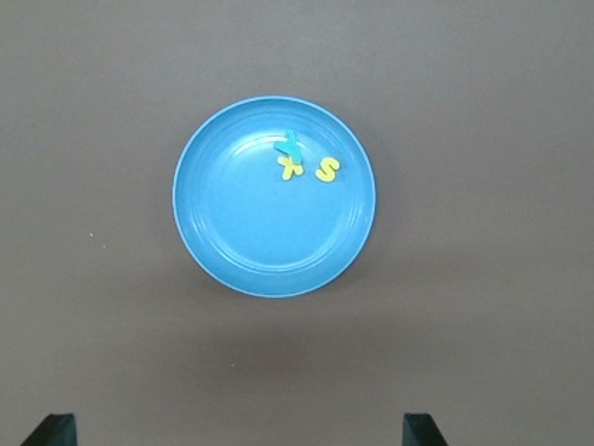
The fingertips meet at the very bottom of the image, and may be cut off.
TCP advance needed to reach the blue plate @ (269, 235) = 397 mm.
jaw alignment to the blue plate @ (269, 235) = 3 mm to the right, then 9 mm up.
